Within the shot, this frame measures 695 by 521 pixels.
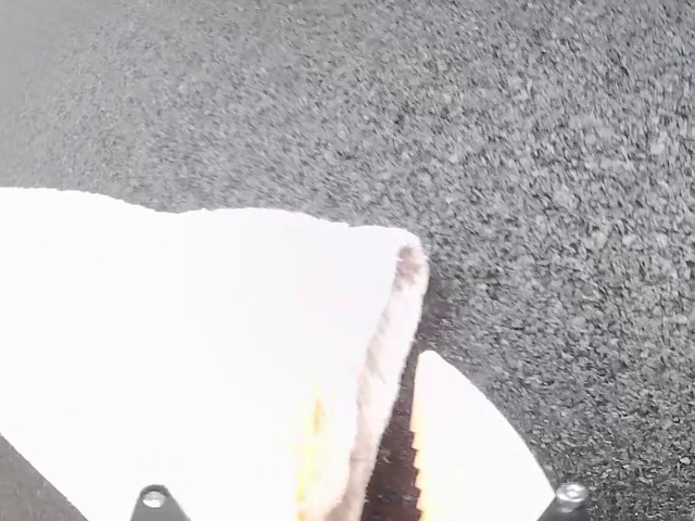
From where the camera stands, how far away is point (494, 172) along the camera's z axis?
0.130 metres

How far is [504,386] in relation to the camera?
11.5cm

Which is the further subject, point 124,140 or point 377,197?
point 124,140

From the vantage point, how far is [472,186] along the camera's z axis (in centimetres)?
13.2

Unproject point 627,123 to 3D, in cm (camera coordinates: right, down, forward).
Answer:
(6.0, -3.3, 11.7)

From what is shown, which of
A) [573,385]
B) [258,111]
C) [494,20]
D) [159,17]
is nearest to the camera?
[573,385]

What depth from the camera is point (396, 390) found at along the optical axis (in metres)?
0.120

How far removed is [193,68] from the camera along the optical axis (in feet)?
0.664

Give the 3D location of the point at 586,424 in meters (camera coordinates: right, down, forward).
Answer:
(0.044, 0.029, 0.104)

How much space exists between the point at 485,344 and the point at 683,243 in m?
0.047

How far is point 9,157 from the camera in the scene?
0.924ft

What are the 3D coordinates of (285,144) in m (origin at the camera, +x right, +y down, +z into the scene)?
(-0.020, -0.036, 0.166)

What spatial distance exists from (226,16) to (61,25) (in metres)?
0.185

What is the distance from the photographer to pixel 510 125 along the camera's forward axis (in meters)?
0.132

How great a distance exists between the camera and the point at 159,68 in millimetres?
216

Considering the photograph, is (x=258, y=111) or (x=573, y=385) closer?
(x=573, y=385)

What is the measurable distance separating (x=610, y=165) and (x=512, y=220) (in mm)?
26

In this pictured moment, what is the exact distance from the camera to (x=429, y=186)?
13.8 cm

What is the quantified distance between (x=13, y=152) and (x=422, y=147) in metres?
0.254

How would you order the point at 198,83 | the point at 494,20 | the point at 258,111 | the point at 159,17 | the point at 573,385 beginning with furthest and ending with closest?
the point at 159,17 > the point at 198,83 > the point at 258,111 > the point at 494,20 > the point at 573,385

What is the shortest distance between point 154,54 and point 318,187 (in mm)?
122

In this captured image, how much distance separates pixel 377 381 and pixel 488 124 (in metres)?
0.064

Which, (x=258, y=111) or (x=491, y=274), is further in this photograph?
(x=258, y=111)
